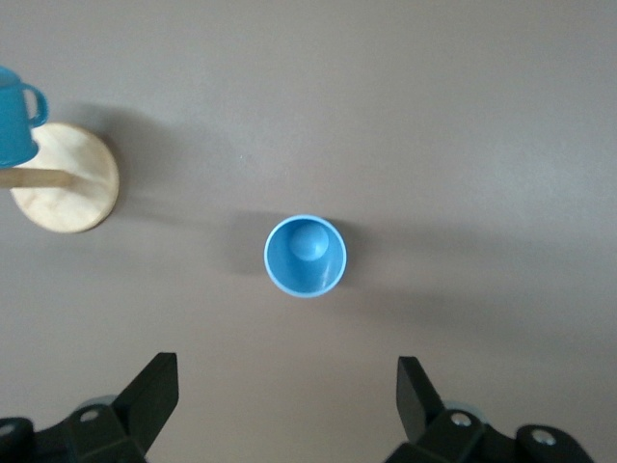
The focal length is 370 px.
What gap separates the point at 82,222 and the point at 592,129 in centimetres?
61.7

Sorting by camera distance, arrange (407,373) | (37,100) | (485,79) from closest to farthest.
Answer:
(407,373), (37,100), (485,79)

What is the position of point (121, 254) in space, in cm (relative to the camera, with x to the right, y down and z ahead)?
(-23.9, 2.3, 46.9)

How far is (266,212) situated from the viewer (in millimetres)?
457

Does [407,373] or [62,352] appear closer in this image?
[407,373]

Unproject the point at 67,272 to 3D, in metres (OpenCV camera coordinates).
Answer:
(-0.313, 0.047, 0.474)

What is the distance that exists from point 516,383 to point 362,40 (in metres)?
0.465

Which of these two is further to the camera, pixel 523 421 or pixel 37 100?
pixel 523 421

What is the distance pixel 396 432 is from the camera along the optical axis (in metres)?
0.491

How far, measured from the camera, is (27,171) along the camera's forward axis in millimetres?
385

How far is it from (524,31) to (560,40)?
0.042 metres

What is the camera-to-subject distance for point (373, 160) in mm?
445

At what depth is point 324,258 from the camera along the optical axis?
17.79 inches

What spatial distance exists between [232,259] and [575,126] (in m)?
0.437

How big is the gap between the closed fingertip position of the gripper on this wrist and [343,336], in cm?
32.2

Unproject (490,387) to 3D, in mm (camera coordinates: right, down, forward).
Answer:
(231, 196, 479)

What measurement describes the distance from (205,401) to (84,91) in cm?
41.7

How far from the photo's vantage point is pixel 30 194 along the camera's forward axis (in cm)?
44.8

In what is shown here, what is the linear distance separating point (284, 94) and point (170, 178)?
0.172 m

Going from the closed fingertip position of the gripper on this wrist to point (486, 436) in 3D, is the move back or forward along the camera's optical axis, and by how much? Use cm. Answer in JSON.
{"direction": "back", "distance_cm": 6.3}

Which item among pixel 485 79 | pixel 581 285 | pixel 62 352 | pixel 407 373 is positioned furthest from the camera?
pixel 62 352

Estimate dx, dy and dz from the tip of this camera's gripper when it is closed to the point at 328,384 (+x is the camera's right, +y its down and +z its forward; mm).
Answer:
(32, 131, 321)

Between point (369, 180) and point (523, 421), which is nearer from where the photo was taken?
point (369, 180)

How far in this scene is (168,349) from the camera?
1.590 ft

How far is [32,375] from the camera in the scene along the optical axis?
1.623 ft

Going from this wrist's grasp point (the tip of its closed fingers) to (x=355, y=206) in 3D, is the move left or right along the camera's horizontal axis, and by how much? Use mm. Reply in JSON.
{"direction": "right", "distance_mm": 63}

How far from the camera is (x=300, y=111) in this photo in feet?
1.440
